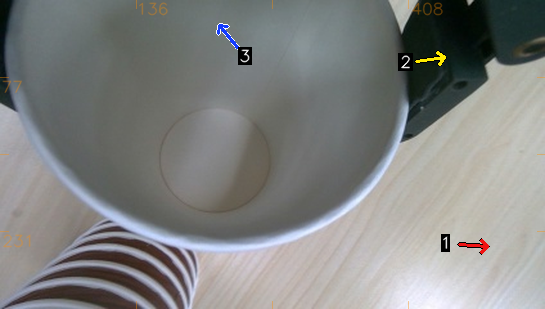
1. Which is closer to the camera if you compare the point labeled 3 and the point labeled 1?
It's the point labeled 3.
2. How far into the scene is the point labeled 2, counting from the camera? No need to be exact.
6 cm from the camera.
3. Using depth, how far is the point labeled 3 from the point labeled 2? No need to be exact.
I get 8 cm.
